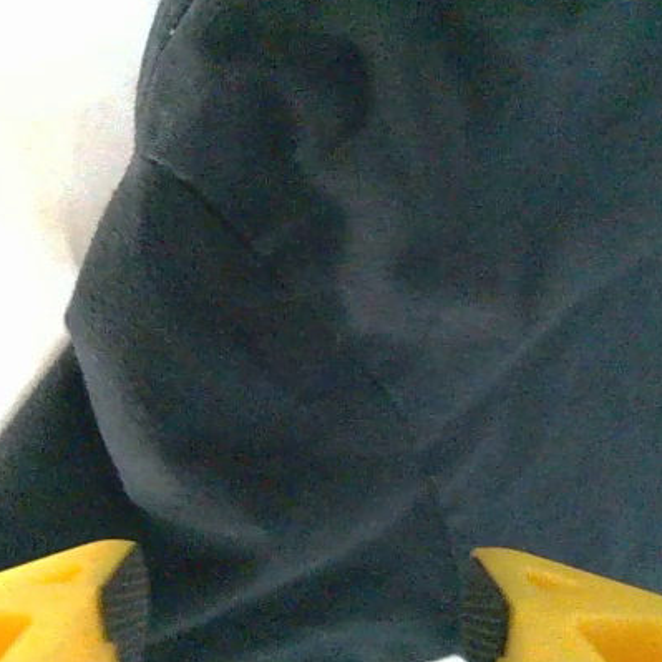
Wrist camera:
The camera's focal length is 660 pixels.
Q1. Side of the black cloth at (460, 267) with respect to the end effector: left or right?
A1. right

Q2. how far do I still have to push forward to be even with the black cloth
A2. 9.1cm

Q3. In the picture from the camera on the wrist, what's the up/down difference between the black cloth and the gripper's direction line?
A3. up: 1.4cm

